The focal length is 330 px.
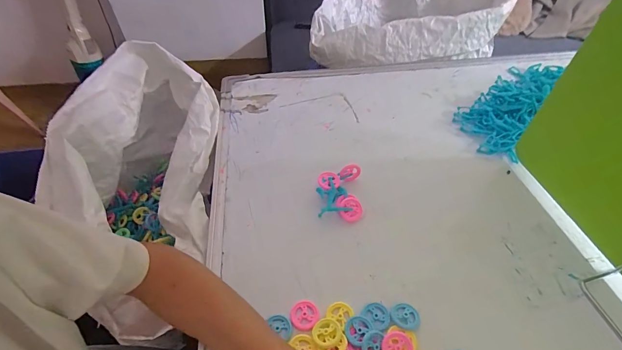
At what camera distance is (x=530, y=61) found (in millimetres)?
670

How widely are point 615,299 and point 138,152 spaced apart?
0.70m

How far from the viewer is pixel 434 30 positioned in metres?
0.64

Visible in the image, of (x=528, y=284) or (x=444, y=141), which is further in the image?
(x=444, y=141)

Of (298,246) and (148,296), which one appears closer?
(148,296)

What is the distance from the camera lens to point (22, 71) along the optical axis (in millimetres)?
1246

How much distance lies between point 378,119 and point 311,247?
257 millimetres

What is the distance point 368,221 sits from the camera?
1.370 feet

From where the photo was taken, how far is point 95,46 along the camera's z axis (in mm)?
1156

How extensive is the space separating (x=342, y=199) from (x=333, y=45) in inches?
15.07

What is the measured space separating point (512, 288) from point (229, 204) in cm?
34.9

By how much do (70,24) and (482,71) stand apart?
4.207ft

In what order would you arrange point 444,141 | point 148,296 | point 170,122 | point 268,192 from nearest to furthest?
1. point 148,296
2. point 268,192
3. point 444,141
4. point 170,122

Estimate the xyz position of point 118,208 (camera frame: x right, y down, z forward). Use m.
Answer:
(-0.335, 0.058, 0.562)

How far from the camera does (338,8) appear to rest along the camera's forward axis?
30.41 inches

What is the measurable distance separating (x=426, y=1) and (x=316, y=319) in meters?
0.77

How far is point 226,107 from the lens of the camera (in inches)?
22.60

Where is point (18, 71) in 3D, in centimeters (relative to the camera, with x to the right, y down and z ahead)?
(-113.3, -40.0, 125.0)

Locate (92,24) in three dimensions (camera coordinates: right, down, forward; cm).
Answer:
(-75.1, -51.8, 111.9)

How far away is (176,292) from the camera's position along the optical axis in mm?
305

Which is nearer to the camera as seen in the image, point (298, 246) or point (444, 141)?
point (298, 246)

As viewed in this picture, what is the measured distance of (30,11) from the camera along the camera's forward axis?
107.5 centimetres

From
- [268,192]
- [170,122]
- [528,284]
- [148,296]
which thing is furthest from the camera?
[170,122]
